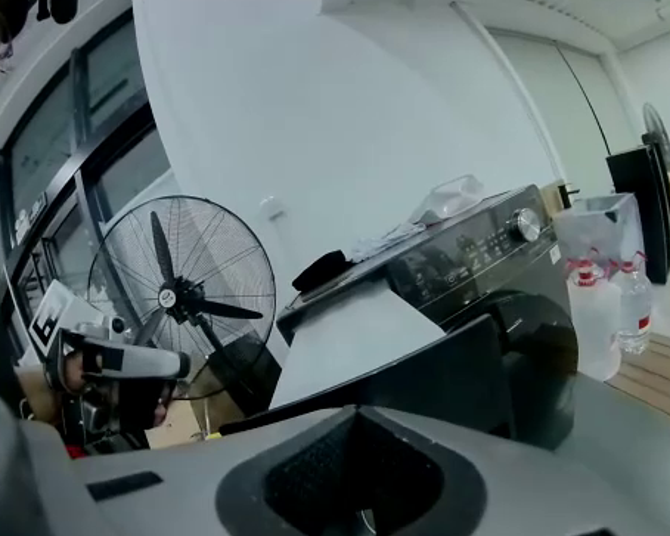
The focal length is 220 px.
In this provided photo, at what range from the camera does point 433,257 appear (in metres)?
0.34

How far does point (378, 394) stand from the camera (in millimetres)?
124

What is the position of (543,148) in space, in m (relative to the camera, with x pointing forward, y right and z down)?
(1.186, 1.508, -0.974)

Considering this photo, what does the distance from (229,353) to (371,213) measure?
3.045 feet

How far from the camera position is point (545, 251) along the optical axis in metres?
0.35

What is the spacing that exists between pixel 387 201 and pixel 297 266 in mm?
557

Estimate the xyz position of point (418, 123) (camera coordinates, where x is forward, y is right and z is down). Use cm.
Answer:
(111.3, 44.0, -82.4)

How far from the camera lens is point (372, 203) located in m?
1.11

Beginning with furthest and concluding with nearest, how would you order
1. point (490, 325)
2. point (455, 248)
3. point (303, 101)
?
point (303, 101)
point (455, 248)
point (490, 325)

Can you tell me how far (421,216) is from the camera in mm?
543

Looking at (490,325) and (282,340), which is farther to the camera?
(282,340)

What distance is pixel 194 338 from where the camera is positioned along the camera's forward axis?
849 millimetres

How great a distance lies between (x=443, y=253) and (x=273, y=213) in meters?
0.92

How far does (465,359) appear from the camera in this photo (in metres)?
0.12

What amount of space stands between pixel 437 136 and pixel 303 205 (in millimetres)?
847

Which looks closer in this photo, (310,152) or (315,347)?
(315,347)

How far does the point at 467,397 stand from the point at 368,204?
1.07 m

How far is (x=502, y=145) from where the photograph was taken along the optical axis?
115.5 centimetres

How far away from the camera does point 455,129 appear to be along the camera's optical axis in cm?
112.8

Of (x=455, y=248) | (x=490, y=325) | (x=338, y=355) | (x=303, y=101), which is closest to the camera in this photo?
(x=490, y=325)

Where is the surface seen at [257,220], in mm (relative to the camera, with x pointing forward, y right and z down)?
(1090, -381, -236)

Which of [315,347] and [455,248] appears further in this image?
[455,248]

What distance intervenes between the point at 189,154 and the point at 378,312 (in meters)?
1.31
